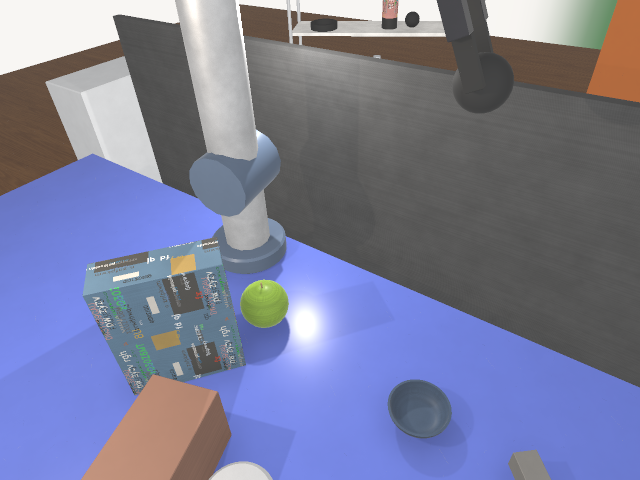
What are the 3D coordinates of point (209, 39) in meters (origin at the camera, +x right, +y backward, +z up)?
(-0.146, -0.595, 0.264)

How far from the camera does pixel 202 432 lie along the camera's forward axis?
1.642ft

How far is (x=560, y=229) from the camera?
0.757 m

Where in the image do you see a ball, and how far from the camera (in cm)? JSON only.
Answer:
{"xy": [493, 88], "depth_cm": 48.9}

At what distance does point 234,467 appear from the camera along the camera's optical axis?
1.457 ft

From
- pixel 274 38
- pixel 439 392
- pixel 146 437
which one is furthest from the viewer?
pixel 274 38

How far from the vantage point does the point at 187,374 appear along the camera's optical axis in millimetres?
642

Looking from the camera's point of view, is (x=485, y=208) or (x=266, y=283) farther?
(x=485, y=208)

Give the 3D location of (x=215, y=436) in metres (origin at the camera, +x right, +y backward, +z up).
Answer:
(-0.124, -0.536, -0.233)

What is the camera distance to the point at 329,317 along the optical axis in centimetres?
73.5

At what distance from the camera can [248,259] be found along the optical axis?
2.633 ft

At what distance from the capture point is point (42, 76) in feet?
12.866

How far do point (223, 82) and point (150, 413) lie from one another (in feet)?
1.432

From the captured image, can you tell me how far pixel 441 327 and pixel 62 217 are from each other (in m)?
0.826

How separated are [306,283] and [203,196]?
231 mm

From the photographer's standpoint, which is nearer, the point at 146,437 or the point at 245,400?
the point at 146,437

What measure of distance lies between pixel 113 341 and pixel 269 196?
66.6 cm

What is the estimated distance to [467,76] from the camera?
1.567 feet
